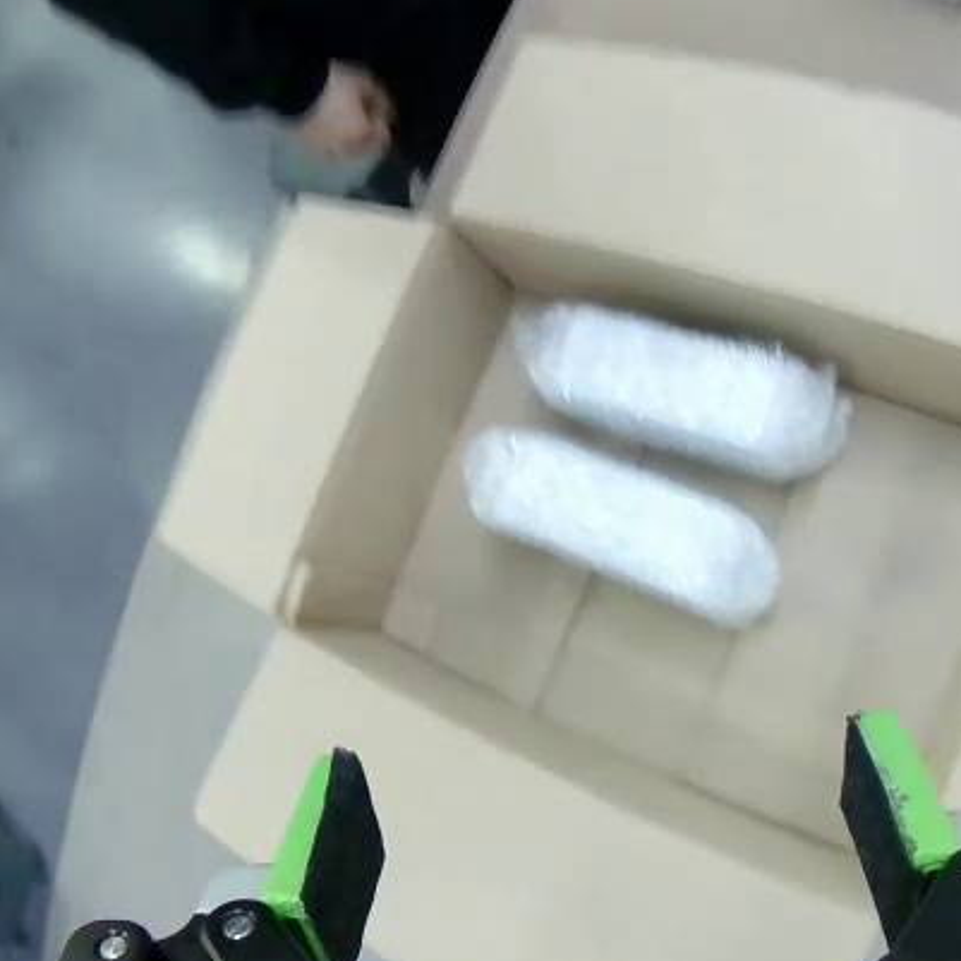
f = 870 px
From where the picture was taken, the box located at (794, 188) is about 40 cm away.
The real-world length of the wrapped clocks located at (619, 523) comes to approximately 18 cm.
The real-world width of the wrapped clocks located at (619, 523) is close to 6 cm.
